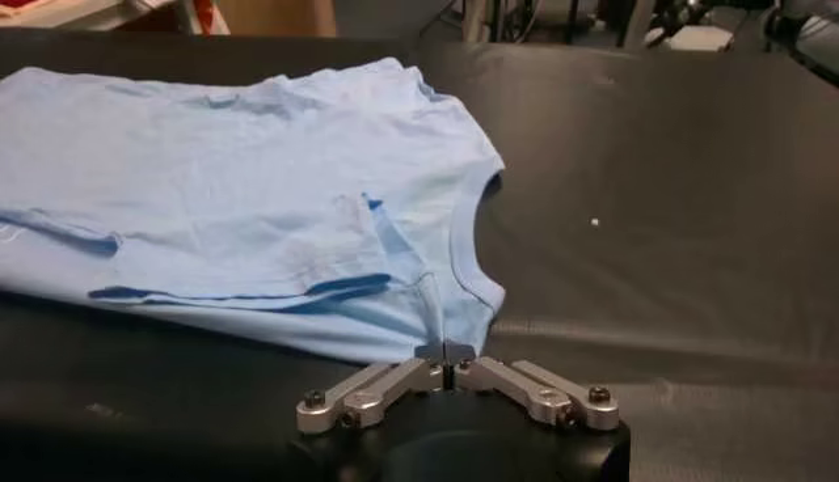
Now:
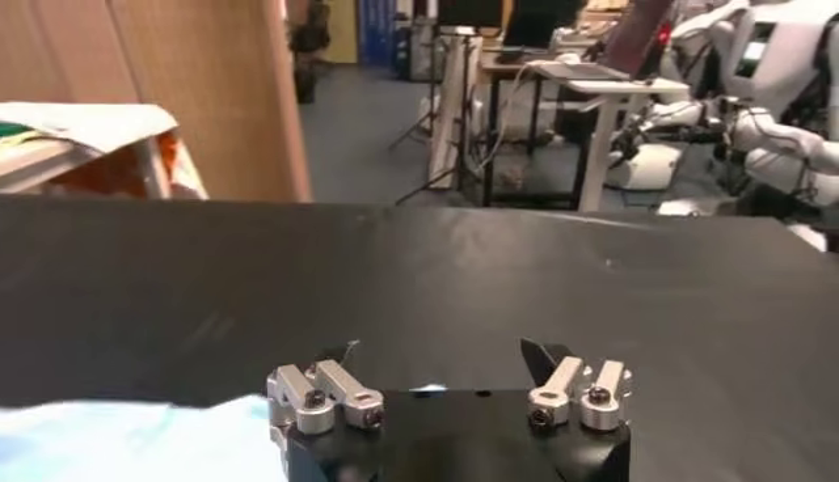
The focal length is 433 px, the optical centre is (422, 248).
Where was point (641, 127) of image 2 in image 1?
[688, 2]
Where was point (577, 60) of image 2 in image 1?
out of view
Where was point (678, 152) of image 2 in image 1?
[728, 35]
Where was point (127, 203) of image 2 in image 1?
[189, 37]
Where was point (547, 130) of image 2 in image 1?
[588, 14]
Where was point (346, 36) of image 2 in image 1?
out of view
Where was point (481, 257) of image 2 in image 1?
[501, 75]
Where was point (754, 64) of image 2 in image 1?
out of view
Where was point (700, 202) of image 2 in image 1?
hidden
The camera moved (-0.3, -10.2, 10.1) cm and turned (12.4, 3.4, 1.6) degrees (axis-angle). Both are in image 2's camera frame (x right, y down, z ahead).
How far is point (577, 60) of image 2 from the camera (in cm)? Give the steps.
Match in image 1: out of view, so can't triangulate
Depth ≈ 177.8 cm
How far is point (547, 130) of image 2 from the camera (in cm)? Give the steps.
Match in image 1: (588, 14)
Lens distortion: small
Without the rotation = (588, 14) rotated by (-12.4, -3.4, -1.6) degrees = (542, 123)
Parallax in y = 123 - 130 = -7 px, too small to triangulate
Depth ≈ 368.4 cm
